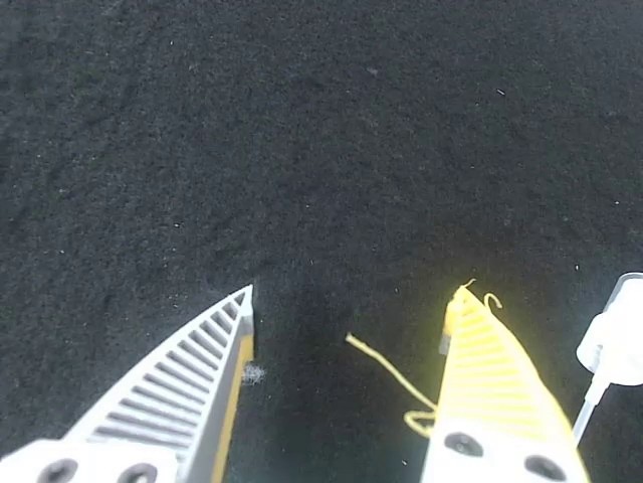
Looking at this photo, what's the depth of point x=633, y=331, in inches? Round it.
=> 7 inches
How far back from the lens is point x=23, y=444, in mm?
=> 142 millimetres
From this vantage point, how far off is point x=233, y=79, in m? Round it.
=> 0.21 metres
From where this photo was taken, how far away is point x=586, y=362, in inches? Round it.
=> 7 inches
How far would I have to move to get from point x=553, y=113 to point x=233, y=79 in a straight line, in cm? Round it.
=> 16 centimetres
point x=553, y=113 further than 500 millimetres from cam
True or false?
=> false
